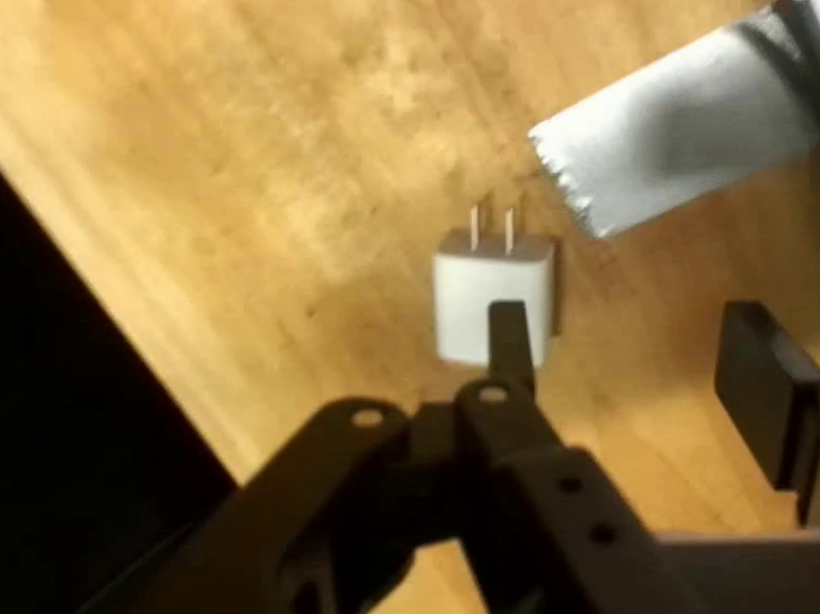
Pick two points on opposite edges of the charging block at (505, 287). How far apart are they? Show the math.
Physical span ~ 4.2 cm
Endpoints: (434, 285), (553, 289)
Apparent span = sqrt((553 - 434)**2 + (289 - 285)**2) = 119 px
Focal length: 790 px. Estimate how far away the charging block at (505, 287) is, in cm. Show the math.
Depth = focal length * physical span / apparent span = 790 * 4.2 / 119 = 27.9 cm
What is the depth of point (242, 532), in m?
0.092
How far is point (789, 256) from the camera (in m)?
0.275
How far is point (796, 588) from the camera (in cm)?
8.7
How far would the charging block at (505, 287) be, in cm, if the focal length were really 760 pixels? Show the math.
Depth = focal length * physical span / apparent span = 760 * 4.2 / 119 = 26.8 cm
